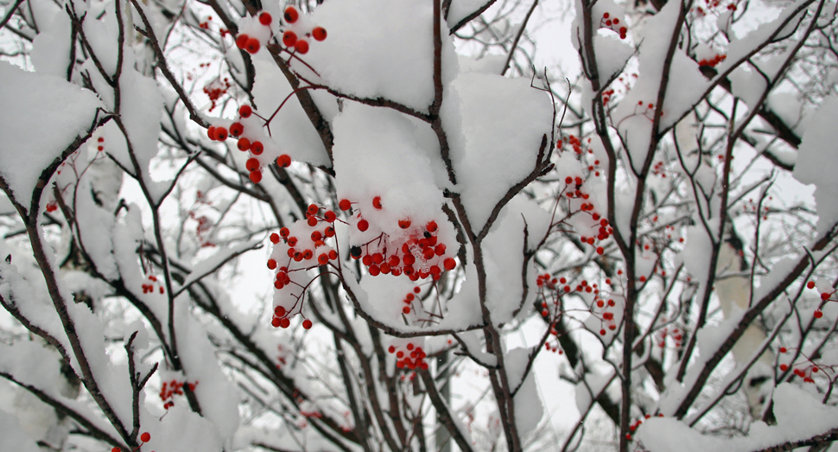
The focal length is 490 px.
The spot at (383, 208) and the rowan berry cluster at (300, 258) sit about three inches from each other.
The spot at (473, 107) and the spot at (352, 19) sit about five inches from each other.
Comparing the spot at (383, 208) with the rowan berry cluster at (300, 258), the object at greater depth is the rowan berry cluster at (300, 258).
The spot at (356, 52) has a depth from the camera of twelve inches.
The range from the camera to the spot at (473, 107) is fifteen inches.
